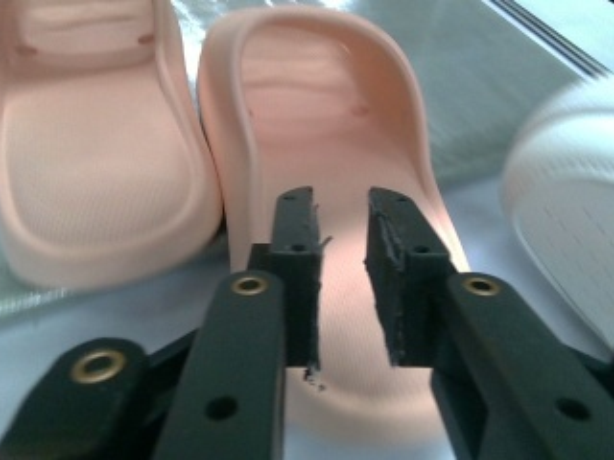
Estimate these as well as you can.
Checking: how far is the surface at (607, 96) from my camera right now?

roughly 5.7in

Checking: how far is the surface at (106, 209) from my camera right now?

roughly 6.1in

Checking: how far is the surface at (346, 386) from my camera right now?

roughly 5.8in

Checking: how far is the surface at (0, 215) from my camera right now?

roughly 6.0in

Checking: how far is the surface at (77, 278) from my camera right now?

roughly 5.9in

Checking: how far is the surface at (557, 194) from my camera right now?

roughly 6.0in

